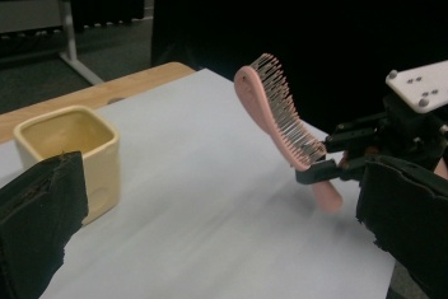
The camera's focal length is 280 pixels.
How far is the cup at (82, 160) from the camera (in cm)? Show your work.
Real size ≈ 12.6 cm
Endpoints: (37, 116), (119, 196)
Apparent size = sqrt((119 - 37)^2 + (196 - 116)^2) = 115 px
Distance = focal length * real size / apparent size = 280 * 12.6 / 115 = 30.7 cm
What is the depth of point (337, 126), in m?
0.311
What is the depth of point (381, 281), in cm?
33.8
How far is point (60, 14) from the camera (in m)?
1.636
